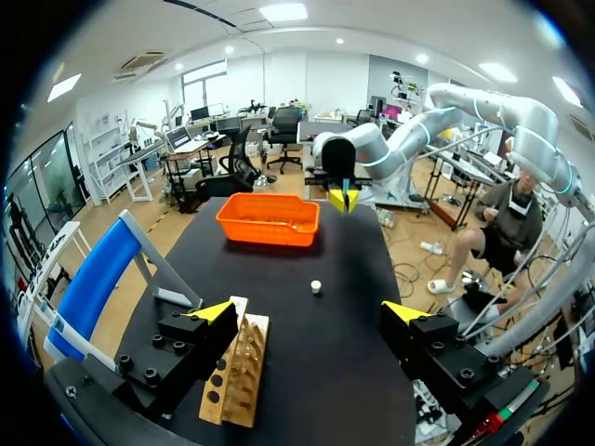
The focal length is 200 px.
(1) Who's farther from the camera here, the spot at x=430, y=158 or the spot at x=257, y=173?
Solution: The spot at x=430, y=158
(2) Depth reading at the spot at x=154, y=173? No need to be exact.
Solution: 11 ft
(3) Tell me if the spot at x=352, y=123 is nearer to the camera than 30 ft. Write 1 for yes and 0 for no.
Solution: 1
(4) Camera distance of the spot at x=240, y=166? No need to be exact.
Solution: 5 ft
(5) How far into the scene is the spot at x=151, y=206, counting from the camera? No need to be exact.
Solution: 7 ft
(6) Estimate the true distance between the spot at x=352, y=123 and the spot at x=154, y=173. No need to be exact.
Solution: 15 ft
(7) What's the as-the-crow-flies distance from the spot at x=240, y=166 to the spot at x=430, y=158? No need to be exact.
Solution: 16 ft
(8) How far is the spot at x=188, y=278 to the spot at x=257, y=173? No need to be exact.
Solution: 5 ft
